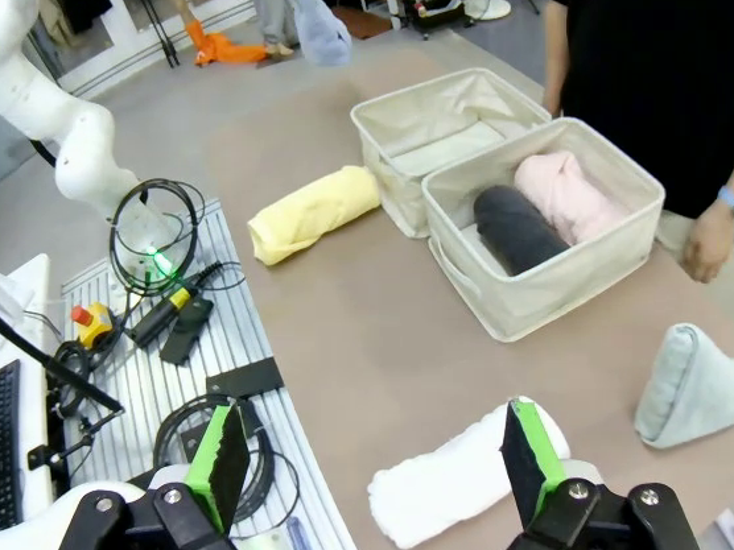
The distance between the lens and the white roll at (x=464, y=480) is 46.3 centimetres.
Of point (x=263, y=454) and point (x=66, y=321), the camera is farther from point (x=66, y=321).
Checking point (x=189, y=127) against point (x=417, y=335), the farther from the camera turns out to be point (x=189, y=127).
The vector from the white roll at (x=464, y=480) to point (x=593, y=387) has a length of 22.3 centimetres.
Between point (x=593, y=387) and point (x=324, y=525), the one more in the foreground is point (x=593, y=387).
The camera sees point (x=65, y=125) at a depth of 71.8 centimetres.
